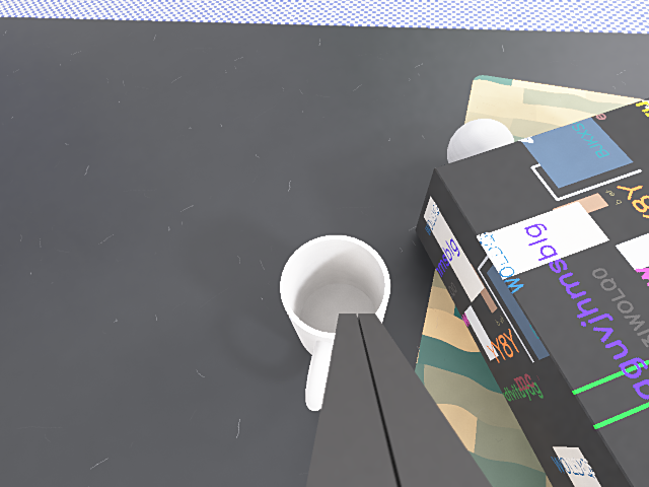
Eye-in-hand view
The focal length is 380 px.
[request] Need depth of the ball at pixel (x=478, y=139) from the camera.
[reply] Roughly 0.312 metres.
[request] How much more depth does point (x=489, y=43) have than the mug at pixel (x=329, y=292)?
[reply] It's 0.132 metres deeper.
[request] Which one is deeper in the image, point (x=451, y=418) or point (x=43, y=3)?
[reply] Point (x=43, y=3) is the farther one.
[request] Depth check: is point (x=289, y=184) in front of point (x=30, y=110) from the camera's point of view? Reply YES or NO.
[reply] YES.
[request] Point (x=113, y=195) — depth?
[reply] I'd say 0.375 metres.
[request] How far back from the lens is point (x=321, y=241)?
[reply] 0.247 metres or so.
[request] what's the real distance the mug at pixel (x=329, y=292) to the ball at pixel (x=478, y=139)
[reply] About 0.174 metres, straight-line.
